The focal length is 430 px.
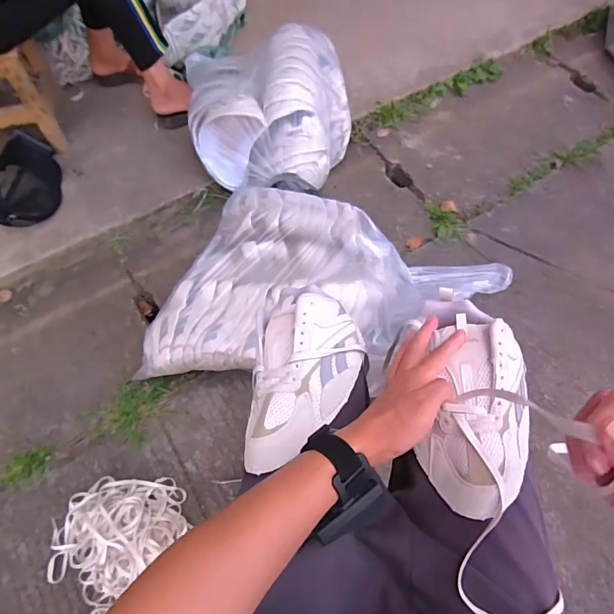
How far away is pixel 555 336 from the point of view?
100.0 centimetres

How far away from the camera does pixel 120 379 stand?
99.9 centimetres

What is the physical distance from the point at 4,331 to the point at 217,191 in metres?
0.62

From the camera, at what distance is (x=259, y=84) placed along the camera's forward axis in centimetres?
113.8

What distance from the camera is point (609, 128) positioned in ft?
4.68

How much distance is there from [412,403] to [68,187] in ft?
3.91

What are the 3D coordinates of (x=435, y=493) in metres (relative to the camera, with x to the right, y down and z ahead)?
(0.130, 0.189, 0.407)

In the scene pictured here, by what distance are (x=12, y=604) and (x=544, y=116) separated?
6.307ft

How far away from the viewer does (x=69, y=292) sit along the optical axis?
43.09 inches

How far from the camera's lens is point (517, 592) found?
0.35 metres

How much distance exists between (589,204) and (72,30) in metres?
1.64

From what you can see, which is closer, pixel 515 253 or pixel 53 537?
pixel 53 537

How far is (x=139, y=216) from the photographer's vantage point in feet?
3.88

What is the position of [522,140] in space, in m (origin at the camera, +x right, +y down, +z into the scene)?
(0.736, -0.556, 1.456)

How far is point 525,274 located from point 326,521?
991mm

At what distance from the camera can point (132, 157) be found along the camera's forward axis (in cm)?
127.5

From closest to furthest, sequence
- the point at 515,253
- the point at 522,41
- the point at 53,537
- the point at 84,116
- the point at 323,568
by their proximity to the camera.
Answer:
1. the point at 323,568
2. the point at 53,537
3. the point at 515,253
4. the point at 84,116
5. the point at 522,41

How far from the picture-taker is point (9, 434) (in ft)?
2.99

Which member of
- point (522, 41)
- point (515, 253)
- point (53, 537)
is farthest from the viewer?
point (522, 41)

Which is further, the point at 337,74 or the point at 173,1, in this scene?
the point at 173,1

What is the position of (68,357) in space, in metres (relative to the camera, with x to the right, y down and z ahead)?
(-0.552, 0.124, 1.025)

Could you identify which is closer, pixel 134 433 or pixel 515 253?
pixel 134 433

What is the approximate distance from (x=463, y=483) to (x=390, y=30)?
5.462 ft
